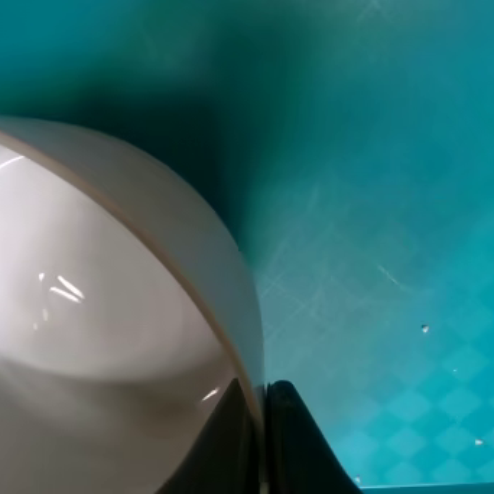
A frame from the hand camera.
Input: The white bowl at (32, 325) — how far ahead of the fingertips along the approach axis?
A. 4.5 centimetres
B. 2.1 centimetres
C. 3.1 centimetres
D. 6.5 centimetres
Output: A. 4.5 centimetres
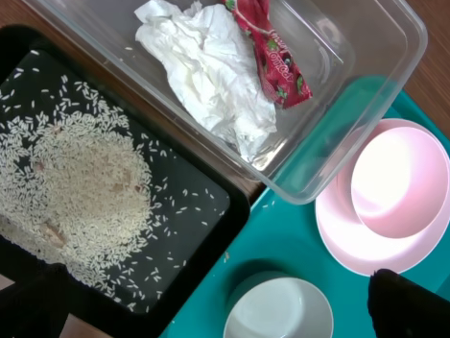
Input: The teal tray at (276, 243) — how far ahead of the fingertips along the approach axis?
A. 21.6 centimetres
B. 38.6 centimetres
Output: A. 21.6 centimetres
